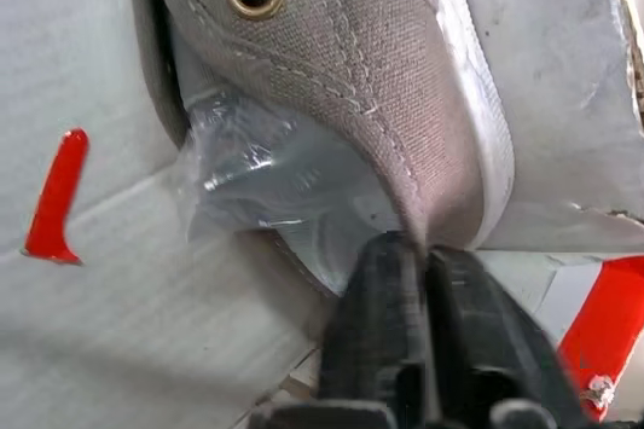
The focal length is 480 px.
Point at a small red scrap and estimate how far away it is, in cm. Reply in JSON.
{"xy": [46, 244], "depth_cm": 9.9}
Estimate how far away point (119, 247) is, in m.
0.107
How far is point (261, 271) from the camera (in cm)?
12.7
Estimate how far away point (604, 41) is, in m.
0.086
